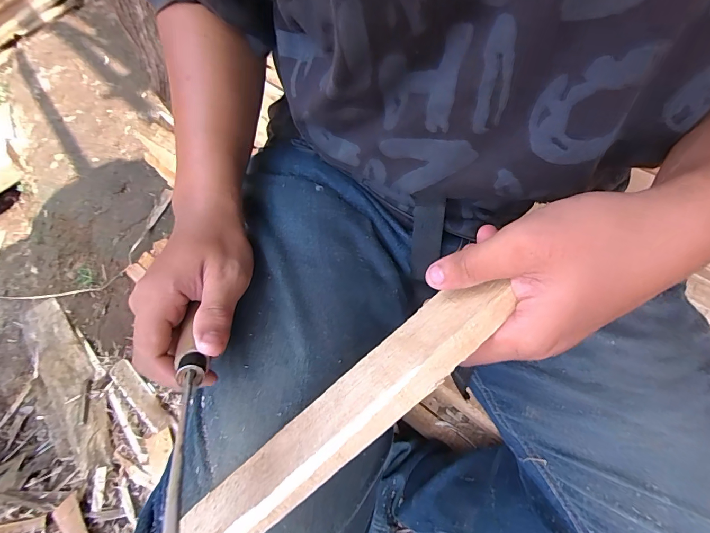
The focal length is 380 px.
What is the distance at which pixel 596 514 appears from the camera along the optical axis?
26.5 cm

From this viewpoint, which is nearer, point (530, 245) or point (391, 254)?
point (530, 245)

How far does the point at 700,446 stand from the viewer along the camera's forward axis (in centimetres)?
24.2

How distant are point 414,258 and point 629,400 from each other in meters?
0.18

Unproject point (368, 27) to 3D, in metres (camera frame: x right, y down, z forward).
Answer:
(0.007, -0.118, 0.186)

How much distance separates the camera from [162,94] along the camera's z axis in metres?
0.92

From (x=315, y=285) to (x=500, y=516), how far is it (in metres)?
0.28

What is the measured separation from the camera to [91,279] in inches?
42.19

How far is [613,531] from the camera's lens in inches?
10.16

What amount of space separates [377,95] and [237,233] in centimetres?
12.9

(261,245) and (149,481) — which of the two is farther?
(149,481)

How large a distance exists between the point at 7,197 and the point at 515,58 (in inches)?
65.45

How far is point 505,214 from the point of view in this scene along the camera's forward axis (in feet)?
0.95

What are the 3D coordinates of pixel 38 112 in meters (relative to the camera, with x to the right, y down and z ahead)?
(-1.120, -0.545, 1.334)

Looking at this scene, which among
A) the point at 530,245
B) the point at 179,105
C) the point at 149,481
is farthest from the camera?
the point at 149,481

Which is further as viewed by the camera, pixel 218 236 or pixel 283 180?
pixel 283 180

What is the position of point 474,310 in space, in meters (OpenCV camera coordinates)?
(0.060, 0.022, 0.189)

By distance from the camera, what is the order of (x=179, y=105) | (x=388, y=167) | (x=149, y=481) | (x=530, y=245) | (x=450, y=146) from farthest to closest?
(x=149, y=481) → (x=179, y=105) → (x=388, y=167) → (x=450, y=146) → (x=530, y=245)

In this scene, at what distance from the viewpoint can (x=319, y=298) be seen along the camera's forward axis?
0.877 ft

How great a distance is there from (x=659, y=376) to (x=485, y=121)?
0.718 feet

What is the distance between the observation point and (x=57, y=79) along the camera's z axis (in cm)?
142.9

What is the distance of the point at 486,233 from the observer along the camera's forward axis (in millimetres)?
231

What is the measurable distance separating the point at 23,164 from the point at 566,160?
158.8 centimetres
